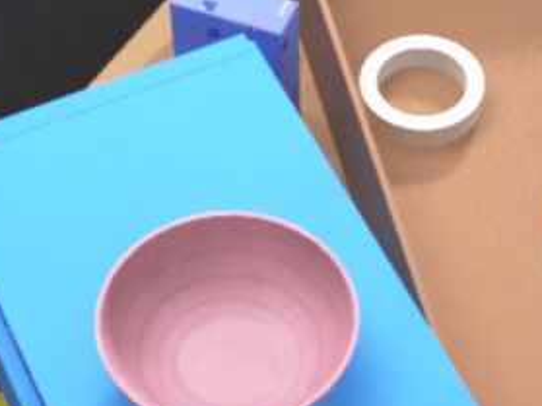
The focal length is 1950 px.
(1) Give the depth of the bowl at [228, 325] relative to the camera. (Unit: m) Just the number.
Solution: 1.2
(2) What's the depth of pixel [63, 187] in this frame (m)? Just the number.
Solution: 1.3
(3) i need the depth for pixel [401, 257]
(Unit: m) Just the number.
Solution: 1.4
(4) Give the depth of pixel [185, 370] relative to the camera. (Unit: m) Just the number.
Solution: 1.2
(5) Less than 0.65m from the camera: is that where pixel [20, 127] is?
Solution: no
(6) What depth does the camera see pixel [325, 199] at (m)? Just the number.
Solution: 1.3
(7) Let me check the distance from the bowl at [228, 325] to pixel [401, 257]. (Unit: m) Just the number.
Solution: 0.2
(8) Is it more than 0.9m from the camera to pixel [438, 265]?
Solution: yes
